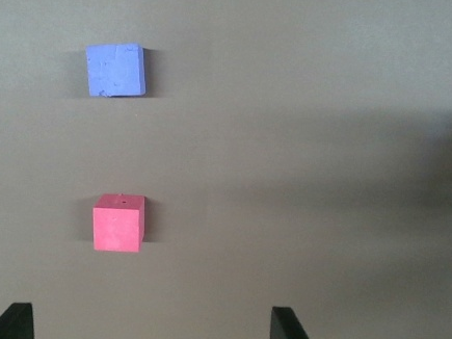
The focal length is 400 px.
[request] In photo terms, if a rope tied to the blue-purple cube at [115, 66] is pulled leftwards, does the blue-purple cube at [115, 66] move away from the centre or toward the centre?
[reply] Away from the centre
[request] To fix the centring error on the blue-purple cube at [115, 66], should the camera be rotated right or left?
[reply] Left
